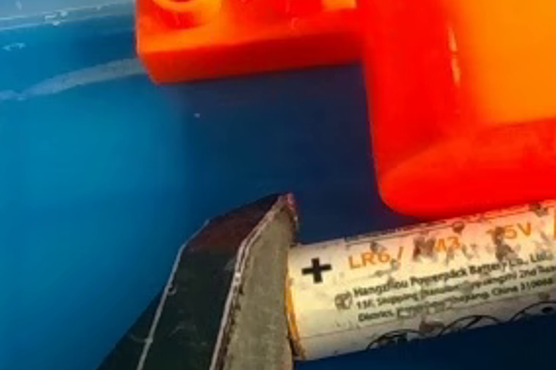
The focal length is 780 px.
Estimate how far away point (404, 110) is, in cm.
8.5
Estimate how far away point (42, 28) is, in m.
0.118
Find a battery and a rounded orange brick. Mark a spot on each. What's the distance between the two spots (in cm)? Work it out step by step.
Battery: at (480, 271), depth ≈ 9.0 cm
Rounded orange brick: at (525, 51), depth ≈ 8.0 cm
Difference across the image ≈ 2.4 cm
Depth difference = 9.0 - 8.0 = 1.0 cm
Straight-line distance = sqrt(difference across the image^2 + depth difference^2) = sqrt(2.4^2 + 1.0^2) = 2.6 cm
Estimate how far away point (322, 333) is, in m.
0.090
